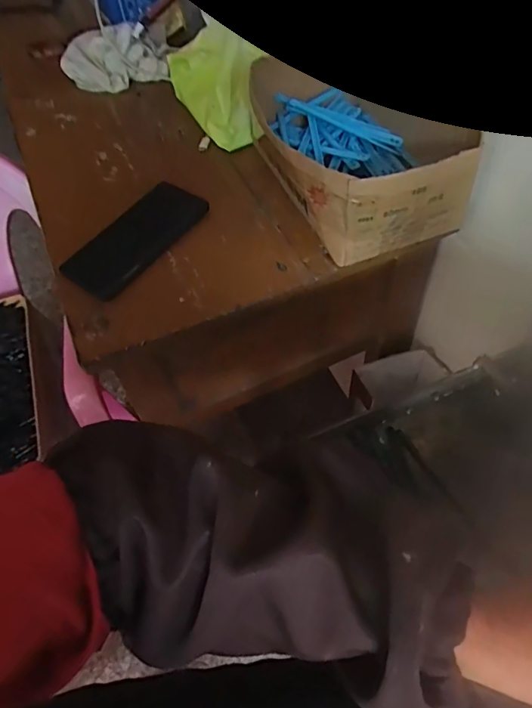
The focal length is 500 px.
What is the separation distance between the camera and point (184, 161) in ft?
2.02

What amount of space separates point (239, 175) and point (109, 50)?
0.29 m

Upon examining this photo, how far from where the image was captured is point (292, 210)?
1.852 ft

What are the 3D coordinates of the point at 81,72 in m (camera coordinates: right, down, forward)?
(-0.255, -0.389, 0.684)

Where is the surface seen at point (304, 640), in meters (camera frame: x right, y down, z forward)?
(0.018, 0.132, 0.229)

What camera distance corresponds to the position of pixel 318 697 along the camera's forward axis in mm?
385

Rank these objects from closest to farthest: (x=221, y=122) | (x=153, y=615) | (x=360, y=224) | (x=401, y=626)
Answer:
1. (x=401, y=626)
2. (x=153, y=615)
3. (x=360, y=224)
4. (x=221, y=122)

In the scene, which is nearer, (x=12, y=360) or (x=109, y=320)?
(x=109, y=320)

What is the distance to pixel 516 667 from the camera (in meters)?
0.20

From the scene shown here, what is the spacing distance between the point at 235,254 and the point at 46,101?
16.26 inches

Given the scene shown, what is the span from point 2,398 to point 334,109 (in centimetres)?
56.9

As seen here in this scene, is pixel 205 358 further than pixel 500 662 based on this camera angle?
Yes

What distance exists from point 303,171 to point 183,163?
216 millimetres

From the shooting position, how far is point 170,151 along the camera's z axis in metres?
0.63

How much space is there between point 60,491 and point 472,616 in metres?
0.19

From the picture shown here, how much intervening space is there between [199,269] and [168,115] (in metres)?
0.28

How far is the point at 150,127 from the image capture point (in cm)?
65.0

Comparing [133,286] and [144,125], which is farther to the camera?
[144,125]

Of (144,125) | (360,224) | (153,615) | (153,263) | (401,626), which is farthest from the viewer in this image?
(144,125)

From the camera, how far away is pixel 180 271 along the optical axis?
512mm

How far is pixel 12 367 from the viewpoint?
2.209 feet

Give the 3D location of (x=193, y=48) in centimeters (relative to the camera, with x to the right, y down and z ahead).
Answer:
(-9.1, -38.6, 62.7)

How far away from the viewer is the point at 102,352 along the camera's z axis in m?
0.46
